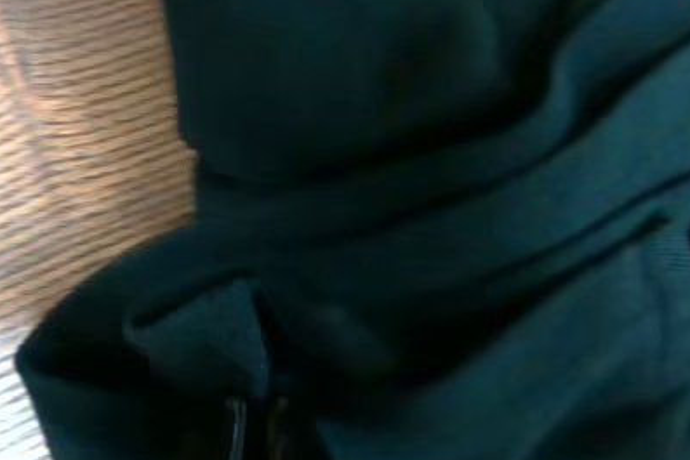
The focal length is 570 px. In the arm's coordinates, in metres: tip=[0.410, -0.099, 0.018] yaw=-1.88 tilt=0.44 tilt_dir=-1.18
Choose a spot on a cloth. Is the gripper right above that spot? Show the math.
Cloth: at (490, 266)
Going straight down, the gripper lands at: (226, 365)
Error right in the picture ≈ 0.067 m
Error up in the picture ≈ 0.013 m
Picture right, in the arm's axes = (cos(yaw), sin(yaw)) = (cos(-1.88), sin(-1.88)) = (-0.304, -0.953)
Picture up, in the arm's axes = (-sin(yaw), cos(yaw)) = (0.953, -0.304)
Move = error right · picture right + error up · picture up = 0.067 · (-0.304, -0.953) + 0.013 · (0.953, -0.304) = (-0.008, -0.068) m
New position = tip + move = (0.410, -0.099) + (-0.008, -0.068) = (0.402, -0.167) m
Length of the move = √((-0.008)² + (-0.068)²) = 0.068 m
Lined up (within 0.02 m)? 0.068 ≥ 0.02, so no
